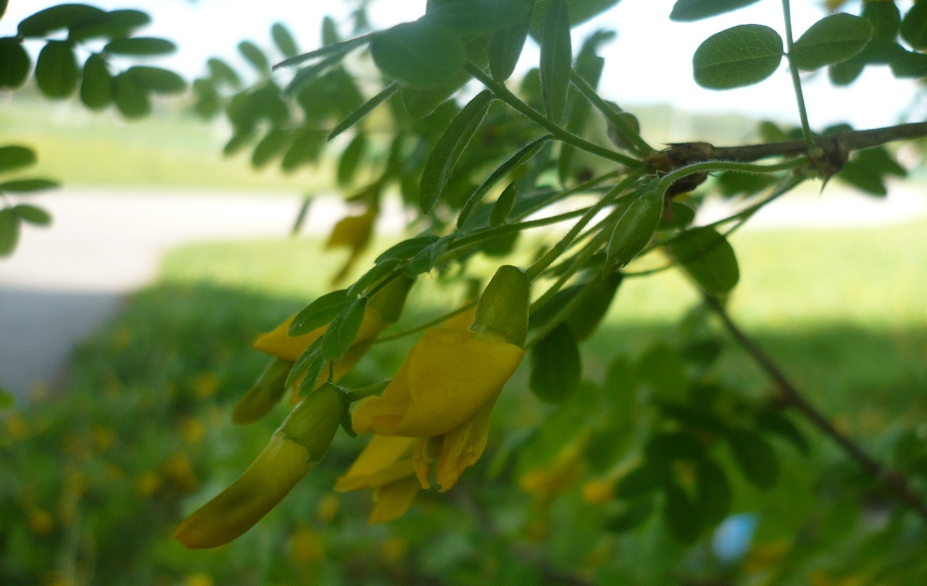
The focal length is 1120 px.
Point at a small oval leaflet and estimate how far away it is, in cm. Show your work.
Location: (450, 150)
Edges: (419, 207), (485, 90)
Size in the image = √((485 - 419)² + (207 - 90)²) = 134 px
Real size ≈ 1.3 cm
Depth = focal length × real size / size in the image = 1120 × 1.3 / 134 = 10.9 cm
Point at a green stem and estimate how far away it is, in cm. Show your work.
Location: (544, 121)
Edges: (466, 69), (638, 165)
Size in the image = √((638 - 466)² + (165 - 69)²) = 197 px
Real size ≈ 1.9 cm
Depth = focal length × real size / size in the image = 1120 × 1.9 / 197 = 10.8 cm
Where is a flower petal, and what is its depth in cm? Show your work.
Location: (246, 495)
Edges: (187, 547), (304, 447)
Size in the image = √((304 - 187)² + (547 - 447)²) = 154 px
Real size ≈ 1.3 cm
Depth = focal length × real size / size in the image = 1120 × 1.3 / 154 = 9.5 cm
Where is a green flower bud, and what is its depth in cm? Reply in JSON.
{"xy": [636, 223], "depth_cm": 9.7}
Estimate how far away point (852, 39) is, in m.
0.114
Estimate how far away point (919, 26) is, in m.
0.129
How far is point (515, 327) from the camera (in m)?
0.098
